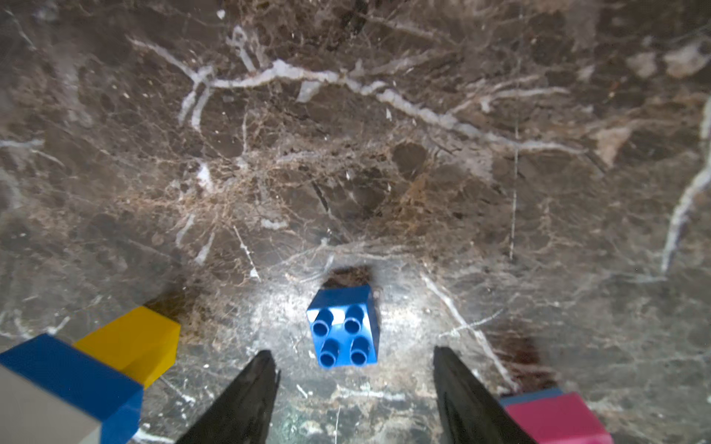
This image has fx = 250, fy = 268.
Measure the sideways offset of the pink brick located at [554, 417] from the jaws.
Right by 3.4 inches.
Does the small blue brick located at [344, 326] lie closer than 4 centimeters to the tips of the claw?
Yep.
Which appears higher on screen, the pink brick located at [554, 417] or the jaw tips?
The jaw tips.
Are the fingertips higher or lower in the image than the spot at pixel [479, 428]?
Higher.
